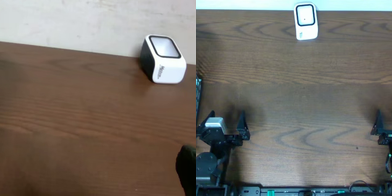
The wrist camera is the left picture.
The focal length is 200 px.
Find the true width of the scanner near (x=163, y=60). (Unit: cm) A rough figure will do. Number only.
12
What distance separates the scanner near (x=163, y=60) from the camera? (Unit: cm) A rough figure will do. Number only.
48
